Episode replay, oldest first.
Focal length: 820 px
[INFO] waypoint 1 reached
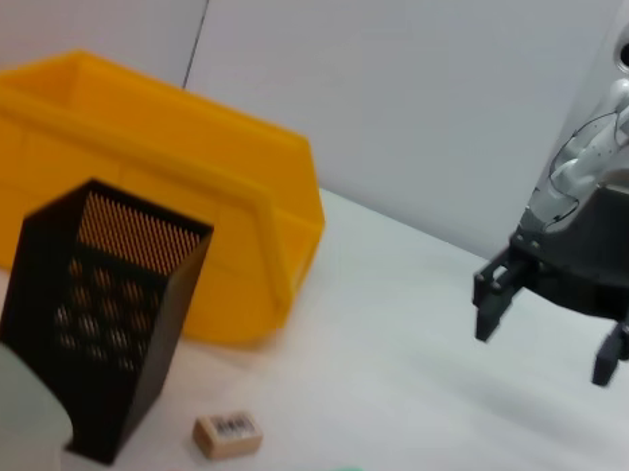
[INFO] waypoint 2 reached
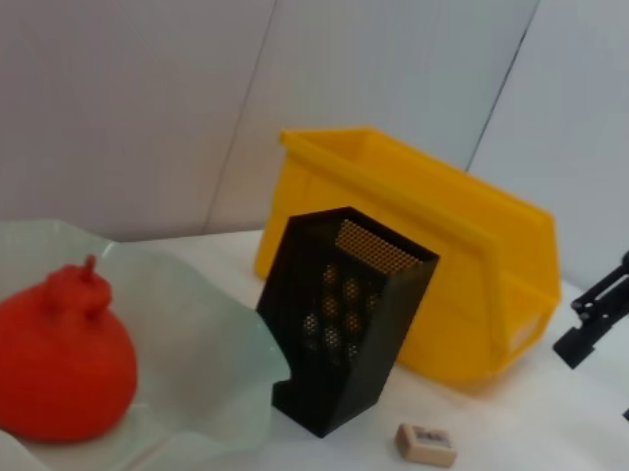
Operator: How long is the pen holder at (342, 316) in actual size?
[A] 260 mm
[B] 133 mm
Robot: B
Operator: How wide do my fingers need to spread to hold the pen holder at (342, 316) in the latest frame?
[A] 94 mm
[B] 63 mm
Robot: A
